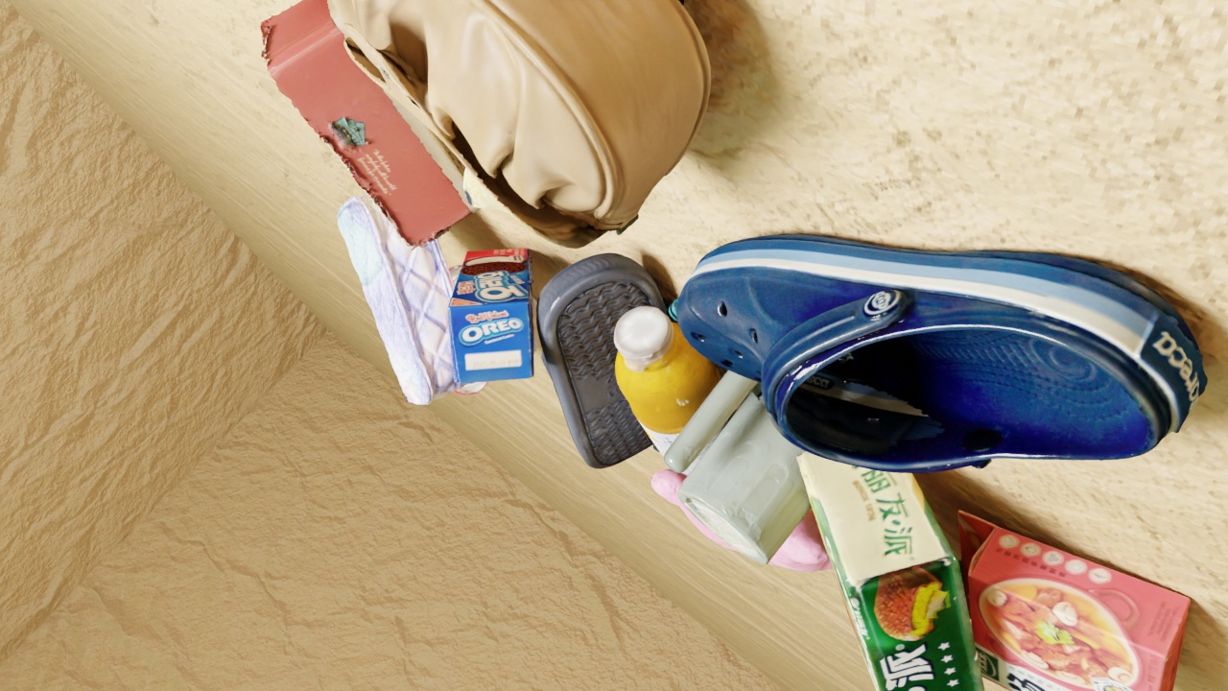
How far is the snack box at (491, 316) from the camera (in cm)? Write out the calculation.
Edge pixels: (489, 250), (493, 381)
Actual size across the line of sight ≈ 10.0 cm
Size in pixels = √((493 - 489)² + (381 - 250)²) = 131 px
Focal length ≈ 880 px
Distance = focal length × actual size / size in pixels = 880 × 10.0 / 131 = 67.2 cm
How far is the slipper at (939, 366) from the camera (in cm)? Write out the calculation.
Edge pixels: (688, 340), (1206, 380)
Actual size across the line of sight ≈ 23.4 cm
Size in pixels = √((1206 - 688)² + (380 - 340)²) = 520 px
Distance = focal length × actual size / size in pixels = 880 × 23.4 / 520 = 39.6 cm
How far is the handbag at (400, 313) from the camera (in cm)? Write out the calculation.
Edge pixels: (350, 197), (430, 403)
Actual size across the line of sight ≈ 19.9 cm
Size in pixels = √((430 - 350)² + (403 - 197)²) = 221 px
Distance = focal length × actual size / size in pixels = 880 × 19.9 / 221 = 79.2 cm
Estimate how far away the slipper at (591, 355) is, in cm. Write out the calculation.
Edge pixels: (603, 253), (603, 468)
Actual size across the line of sight ≈ 16.8 cm
Size in pixels = 468 - 253 = 215 px
Distance = focal length × actual size / size in pixels = 880 × 16.8 / 215 = 68.8 cm
